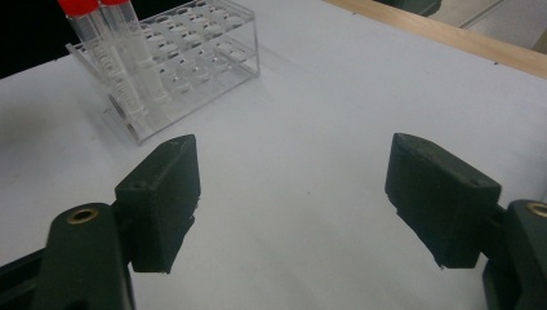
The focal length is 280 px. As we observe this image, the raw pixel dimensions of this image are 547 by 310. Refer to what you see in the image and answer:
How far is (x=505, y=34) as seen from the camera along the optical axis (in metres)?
1.695

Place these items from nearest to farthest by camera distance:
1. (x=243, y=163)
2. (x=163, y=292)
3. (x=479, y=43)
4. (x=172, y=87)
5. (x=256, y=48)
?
(x=163, y=292) → (x=243, y=163) → (x=172, y=87) → (x=256, y=48) → (x=479, y=43)

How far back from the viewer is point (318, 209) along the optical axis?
21.1cm

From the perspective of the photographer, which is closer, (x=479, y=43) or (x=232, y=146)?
(x=232, y=146)

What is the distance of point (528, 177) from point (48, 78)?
19.89 inches

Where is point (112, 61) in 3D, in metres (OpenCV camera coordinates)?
(-0.124, -0.072, 0.216)

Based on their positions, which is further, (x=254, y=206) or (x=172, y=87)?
(x=172, y=87)

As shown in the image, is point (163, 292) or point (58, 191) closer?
point (163, 292)

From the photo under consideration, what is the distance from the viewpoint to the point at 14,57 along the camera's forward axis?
426 mm

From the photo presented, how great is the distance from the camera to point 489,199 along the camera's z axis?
0.228 feet

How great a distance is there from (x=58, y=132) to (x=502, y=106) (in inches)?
17.40

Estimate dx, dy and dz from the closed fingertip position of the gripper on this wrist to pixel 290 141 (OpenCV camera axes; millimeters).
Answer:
(7, -19, 145)

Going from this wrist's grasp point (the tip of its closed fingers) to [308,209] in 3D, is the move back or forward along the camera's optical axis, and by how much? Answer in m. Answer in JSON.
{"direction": "forward", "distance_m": 0.099}

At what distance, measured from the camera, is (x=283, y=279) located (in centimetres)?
18.0

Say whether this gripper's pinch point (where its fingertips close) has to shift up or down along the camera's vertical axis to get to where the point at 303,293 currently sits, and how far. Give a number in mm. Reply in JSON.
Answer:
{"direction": "down", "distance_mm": 80}

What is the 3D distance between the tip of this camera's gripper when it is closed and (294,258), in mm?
99

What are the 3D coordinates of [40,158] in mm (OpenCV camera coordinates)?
(-215, 3, 258)

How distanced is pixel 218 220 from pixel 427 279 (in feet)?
0.476

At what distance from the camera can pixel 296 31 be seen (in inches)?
15.37

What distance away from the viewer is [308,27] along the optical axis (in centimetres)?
39.6

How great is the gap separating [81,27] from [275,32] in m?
0.256

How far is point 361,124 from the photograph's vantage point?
26.7 cm

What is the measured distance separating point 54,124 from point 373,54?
0.366 m

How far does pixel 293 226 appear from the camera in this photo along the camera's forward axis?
20.3cm

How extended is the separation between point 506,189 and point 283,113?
0.195 m

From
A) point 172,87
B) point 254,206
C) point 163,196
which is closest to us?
point 163,196

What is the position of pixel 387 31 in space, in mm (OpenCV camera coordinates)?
(156, -168, 380)
